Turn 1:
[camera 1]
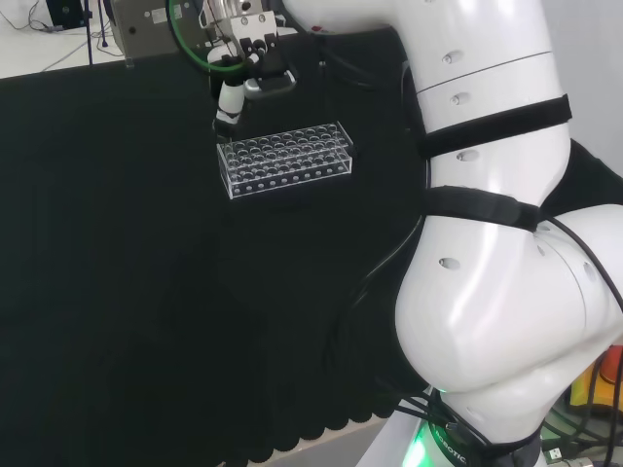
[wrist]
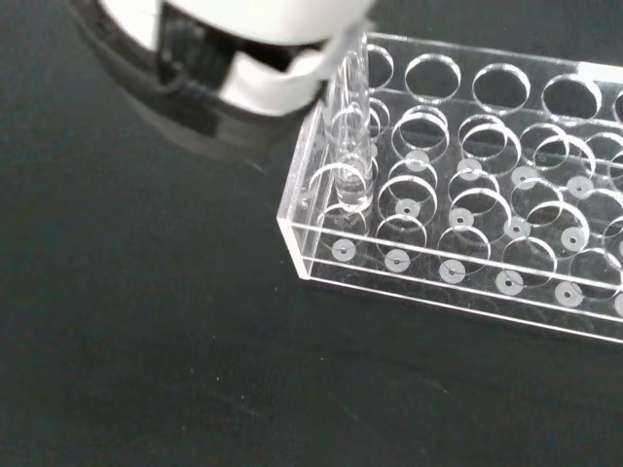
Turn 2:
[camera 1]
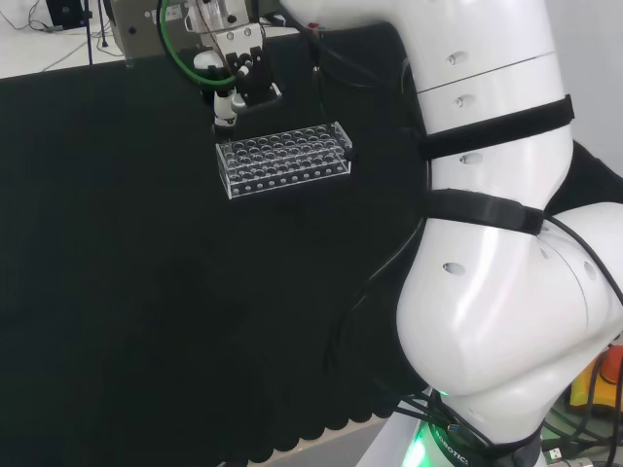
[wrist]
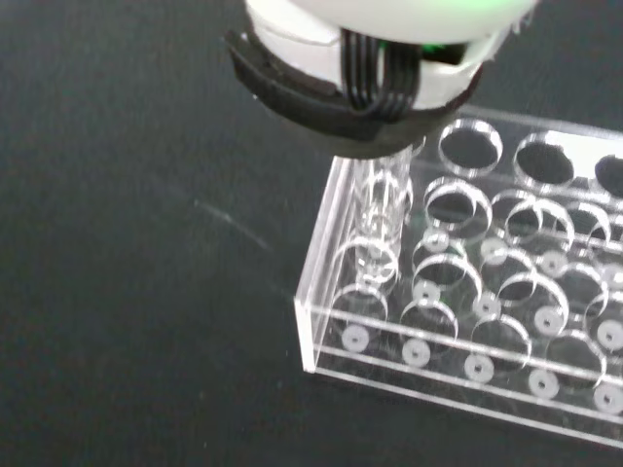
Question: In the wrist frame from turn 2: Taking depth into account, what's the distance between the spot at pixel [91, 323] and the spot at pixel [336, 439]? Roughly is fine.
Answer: 11 centimeters

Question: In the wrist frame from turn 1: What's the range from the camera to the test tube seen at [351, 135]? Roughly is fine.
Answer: That's 22 centimeters.

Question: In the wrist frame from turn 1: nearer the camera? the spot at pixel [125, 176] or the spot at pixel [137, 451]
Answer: The spot at pixel [137, 451], I think.

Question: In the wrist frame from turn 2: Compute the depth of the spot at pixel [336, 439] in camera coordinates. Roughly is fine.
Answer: Around 22 centimeters.

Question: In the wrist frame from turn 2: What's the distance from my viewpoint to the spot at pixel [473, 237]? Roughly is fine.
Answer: It's 25 centimeters away.

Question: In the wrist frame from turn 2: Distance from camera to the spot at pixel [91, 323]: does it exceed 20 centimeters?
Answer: Yes.

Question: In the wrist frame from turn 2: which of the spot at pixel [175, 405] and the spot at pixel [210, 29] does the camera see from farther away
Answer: That would be the spot at pixel [210, 29].

